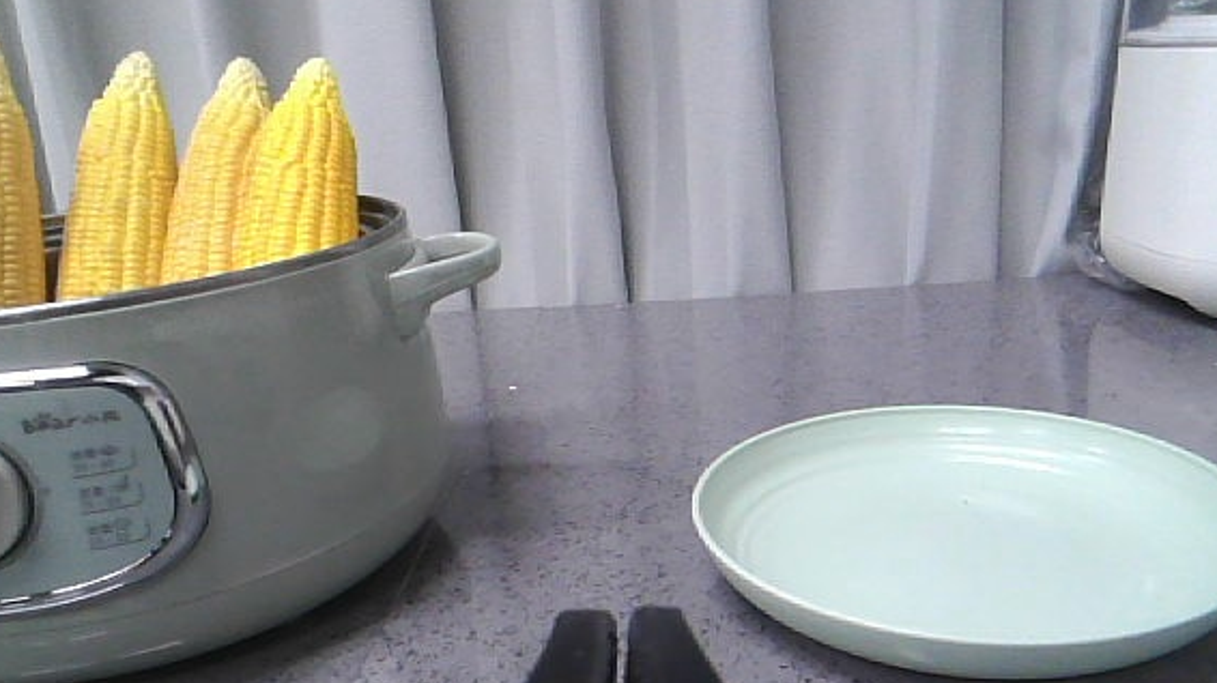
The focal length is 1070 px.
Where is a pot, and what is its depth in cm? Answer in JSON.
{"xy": [177, 464], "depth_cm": 32.8}
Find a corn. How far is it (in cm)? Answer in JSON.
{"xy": [123, 175], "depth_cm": 47.2}
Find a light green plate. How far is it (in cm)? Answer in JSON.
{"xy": [940, 540], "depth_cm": 40.9}
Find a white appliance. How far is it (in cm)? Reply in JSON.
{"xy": [1209, 149], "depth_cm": 61.8}
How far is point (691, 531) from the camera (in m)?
0.449
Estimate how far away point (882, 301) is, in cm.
78.6
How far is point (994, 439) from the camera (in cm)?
46.5
